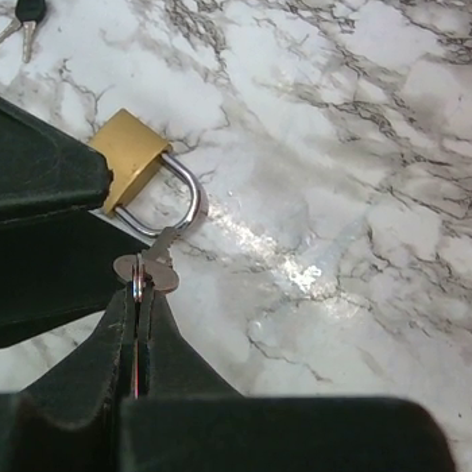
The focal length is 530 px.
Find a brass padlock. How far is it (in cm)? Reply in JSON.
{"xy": [135, 151], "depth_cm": 36.7}
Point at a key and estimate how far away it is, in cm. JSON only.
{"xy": [30, 11], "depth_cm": 45.3}
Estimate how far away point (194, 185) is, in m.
0.358
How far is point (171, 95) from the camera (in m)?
0.391
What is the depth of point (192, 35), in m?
0.400
